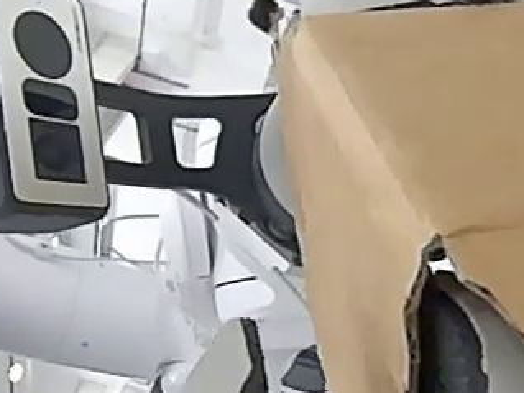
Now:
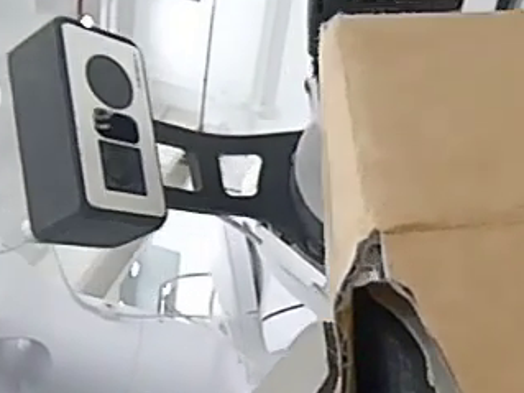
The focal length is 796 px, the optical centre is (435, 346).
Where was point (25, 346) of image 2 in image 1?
out of view
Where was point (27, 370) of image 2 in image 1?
out of view
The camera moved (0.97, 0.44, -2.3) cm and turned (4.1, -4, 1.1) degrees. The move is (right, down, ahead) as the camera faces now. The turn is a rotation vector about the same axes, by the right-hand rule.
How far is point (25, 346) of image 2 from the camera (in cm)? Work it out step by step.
Match in image 1: out of view, so can't triangulate
Estimated depth: about 59.3 cm
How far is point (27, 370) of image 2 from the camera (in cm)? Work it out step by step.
Match in image 1: out of view, so can't triangulate
Estimated depth: about 60.4 cm
